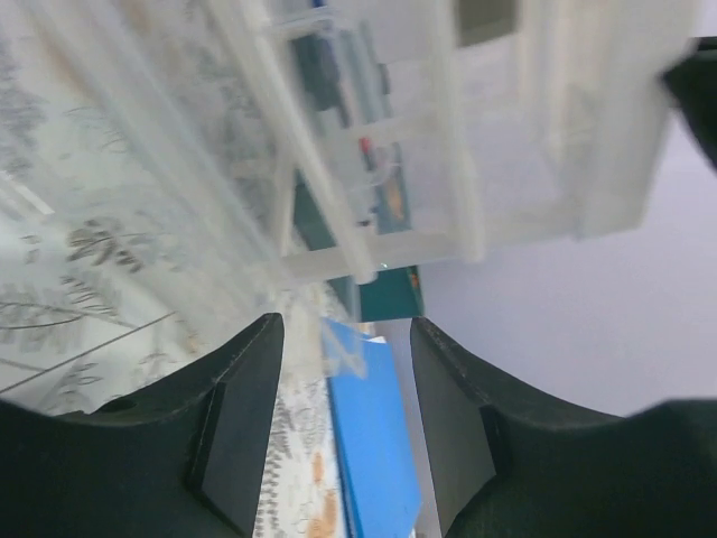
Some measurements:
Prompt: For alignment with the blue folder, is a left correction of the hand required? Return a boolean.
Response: False

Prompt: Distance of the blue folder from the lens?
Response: In this image, the depth of the blue folder is roughly 45 cm.

